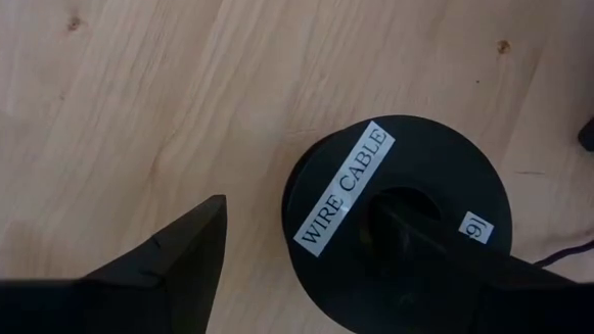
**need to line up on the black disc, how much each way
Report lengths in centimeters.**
right 2.3 centimeters / down 1.5 centimeters

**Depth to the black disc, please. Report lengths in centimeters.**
about 9.5 centimeters

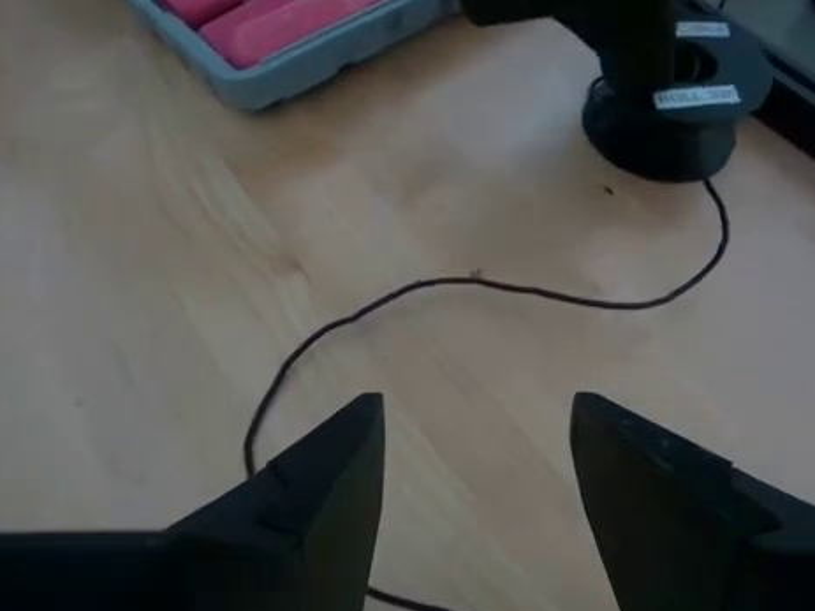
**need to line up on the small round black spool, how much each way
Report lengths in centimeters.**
right 9.0 centimeters / up 3.9 centimeters

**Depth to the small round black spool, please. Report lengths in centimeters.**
about 23.5 centimeters

